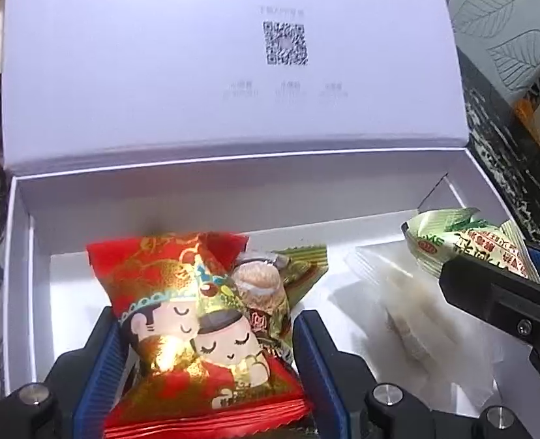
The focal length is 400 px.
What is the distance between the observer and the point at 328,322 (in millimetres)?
180

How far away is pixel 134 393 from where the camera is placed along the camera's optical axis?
8.4 centimetres

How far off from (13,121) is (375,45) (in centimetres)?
15.6

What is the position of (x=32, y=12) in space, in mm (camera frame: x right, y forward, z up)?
(-84, 113, 77)

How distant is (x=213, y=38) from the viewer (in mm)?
141

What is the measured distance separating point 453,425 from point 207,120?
0.407ft

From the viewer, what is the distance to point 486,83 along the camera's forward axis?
41.4 centimetres

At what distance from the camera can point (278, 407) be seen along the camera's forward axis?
0.300 ft

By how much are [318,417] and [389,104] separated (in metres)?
0.139

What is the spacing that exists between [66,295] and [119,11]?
0.386ft

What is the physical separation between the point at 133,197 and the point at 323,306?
0.323 feet

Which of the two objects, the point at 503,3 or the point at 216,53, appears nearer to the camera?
the point at 216,53

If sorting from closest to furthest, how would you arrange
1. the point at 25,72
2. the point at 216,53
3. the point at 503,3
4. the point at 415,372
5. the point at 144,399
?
the point at 144,399
the point at 25,72
the point at 216,53
the point at 415,372
the point at 503,3

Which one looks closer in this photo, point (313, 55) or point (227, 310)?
point (227, 310)

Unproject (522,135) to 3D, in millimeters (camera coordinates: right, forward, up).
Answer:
(278, 366, 87)

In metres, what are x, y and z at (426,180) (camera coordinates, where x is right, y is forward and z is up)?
(0.088, 0.212, 0.021)

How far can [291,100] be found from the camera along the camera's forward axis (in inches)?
6.09

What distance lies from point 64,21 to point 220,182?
87 mm

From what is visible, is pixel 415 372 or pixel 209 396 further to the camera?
pixel 415 372

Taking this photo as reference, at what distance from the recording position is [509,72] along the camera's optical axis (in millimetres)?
489

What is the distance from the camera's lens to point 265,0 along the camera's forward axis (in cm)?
14.8

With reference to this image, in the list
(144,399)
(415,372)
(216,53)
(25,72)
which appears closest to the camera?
(144,399)

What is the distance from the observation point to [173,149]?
13.8 centimetres
